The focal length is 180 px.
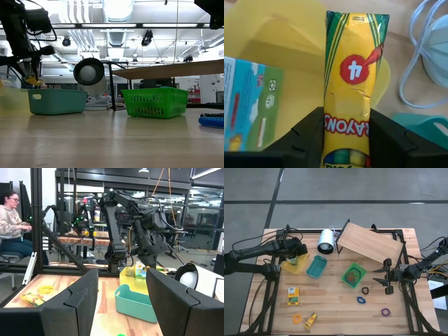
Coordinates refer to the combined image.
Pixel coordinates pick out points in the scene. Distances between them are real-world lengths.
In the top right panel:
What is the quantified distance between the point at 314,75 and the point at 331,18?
11.9 centimetres

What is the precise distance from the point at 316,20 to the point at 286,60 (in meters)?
0.055

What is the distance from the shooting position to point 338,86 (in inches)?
3.24

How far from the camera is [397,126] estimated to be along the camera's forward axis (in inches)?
3.12

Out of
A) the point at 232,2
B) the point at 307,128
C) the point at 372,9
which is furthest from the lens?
the point at 372,9

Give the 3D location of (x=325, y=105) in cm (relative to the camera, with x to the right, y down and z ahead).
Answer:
(-0.5, 1.0, 8.5)

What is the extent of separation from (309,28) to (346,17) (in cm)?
12.0

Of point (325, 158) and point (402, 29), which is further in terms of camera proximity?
point (402, 29)

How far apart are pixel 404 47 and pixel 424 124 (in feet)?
0.324

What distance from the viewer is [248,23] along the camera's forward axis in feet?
0.572

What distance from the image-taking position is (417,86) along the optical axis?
24.5cm

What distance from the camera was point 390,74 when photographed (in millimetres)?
230

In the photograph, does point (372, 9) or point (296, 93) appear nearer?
point (296, 93)

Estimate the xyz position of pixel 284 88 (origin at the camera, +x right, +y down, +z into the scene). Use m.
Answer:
(-0.055, 0.005, 0.188)

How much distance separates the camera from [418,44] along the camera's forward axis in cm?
21.9

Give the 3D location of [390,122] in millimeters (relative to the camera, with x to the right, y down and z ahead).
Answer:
(24, 17, 83)

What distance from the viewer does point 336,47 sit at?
0.082m

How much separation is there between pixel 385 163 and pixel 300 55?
0.145 metres

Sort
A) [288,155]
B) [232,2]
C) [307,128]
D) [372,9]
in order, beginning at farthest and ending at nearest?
1. [372,9]
2. [232,2]
3. [307,128]
4. [288,155]

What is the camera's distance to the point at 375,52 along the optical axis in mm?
82

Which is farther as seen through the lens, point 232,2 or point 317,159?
point 232,2

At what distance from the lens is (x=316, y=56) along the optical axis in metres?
0.198
